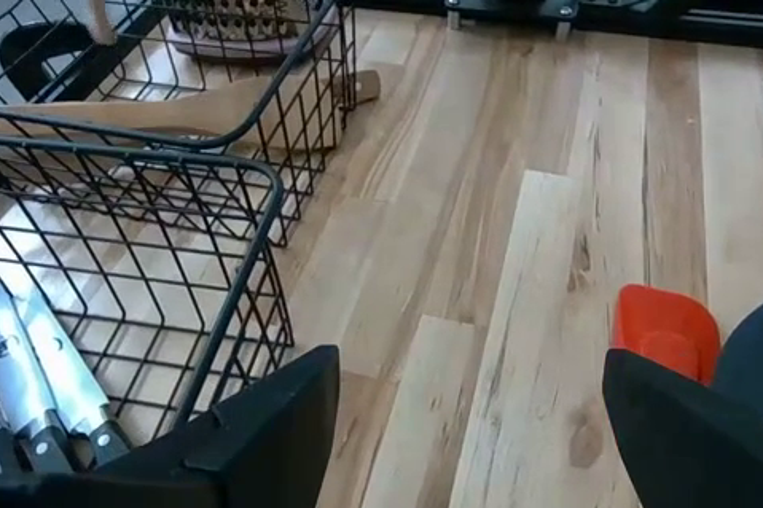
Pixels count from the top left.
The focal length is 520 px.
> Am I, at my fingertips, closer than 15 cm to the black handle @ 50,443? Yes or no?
No.
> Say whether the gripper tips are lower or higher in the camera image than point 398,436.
Higher.
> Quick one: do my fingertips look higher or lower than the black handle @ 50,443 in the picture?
Higher.
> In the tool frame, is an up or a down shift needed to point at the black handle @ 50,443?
Down.
